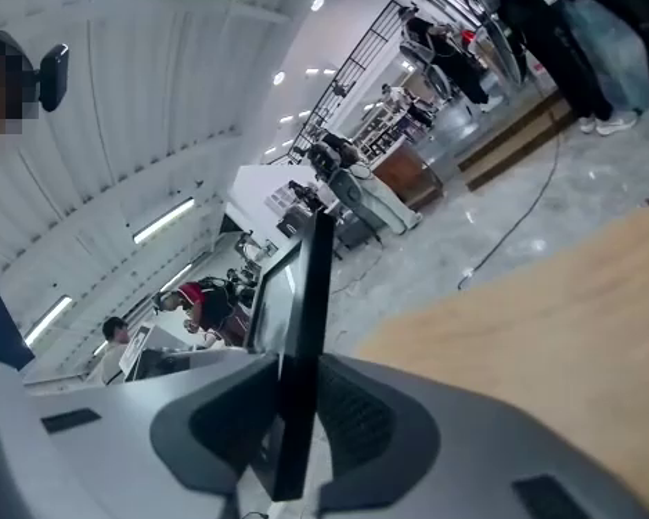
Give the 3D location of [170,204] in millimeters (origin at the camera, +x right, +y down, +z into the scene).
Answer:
(-2598, -951, 2935)

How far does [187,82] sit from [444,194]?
3.059 meters

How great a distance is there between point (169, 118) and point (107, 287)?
3.053m

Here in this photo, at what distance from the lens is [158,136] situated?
5.763 ft

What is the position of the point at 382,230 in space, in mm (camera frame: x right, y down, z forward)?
(867, -427, 3078)

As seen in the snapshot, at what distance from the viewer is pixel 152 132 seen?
1644 millimetres

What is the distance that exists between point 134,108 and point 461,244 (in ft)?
10.113

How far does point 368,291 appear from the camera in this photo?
2103 millimetres

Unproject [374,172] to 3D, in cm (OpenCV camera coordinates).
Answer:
(58.7, -99.5, 229.9)

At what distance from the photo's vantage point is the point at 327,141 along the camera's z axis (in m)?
2.118

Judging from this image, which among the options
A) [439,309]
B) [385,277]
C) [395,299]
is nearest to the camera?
[439,309]

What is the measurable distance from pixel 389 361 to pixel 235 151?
13.182 ft

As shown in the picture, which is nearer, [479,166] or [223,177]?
[479,166]

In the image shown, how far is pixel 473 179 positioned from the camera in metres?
1.637

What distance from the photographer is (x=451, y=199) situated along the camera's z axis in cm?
195.1

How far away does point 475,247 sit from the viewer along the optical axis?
1294mm

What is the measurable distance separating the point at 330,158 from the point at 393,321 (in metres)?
1.881

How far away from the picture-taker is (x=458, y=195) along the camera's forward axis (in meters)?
1.884

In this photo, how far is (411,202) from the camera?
2402mm

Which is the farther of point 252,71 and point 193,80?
point 252,71

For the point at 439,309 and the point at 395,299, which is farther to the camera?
the point at 395,299

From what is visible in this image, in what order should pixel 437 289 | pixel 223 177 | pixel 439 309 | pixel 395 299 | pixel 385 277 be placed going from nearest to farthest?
pixel 439 309, pixel 437 289, pixel 395 299, pixel 385 277, pixel 223 177

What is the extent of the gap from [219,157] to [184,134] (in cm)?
107.6
